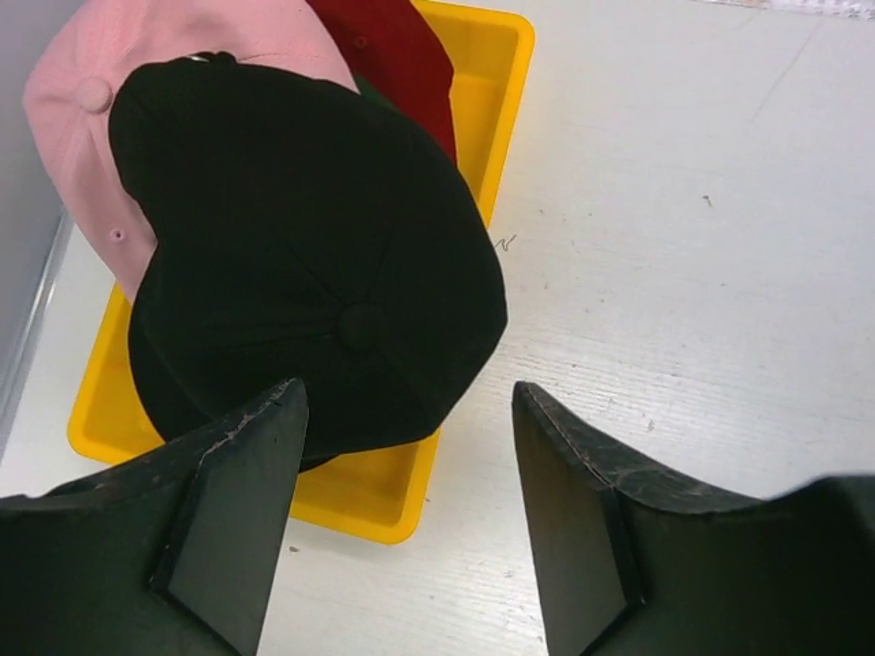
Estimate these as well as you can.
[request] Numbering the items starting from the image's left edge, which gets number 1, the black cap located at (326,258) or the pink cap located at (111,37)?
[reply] The pink cap.
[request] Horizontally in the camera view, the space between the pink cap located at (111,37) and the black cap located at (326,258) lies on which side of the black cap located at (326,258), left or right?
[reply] Left.
